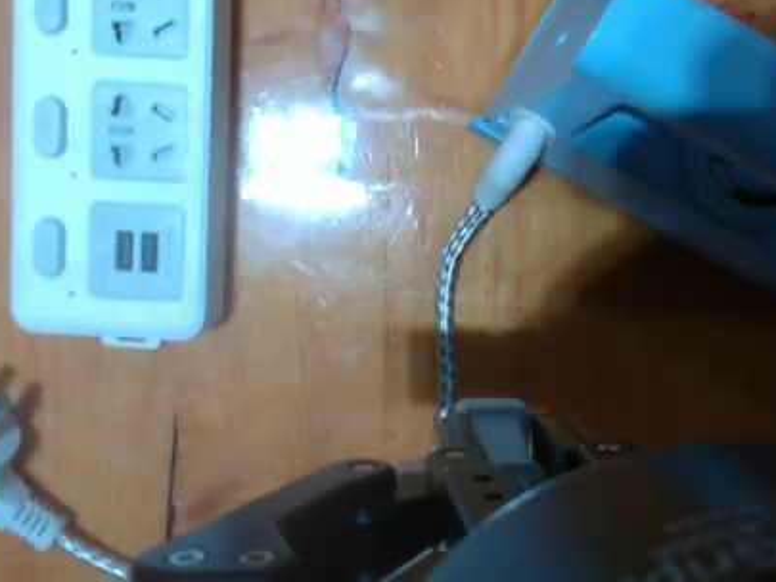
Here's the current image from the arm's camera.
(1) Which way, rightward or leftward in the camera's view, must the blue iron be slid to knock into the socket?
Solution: leftward
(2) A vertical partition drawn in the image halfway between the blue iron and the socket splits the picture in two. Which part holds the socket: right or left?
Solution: left
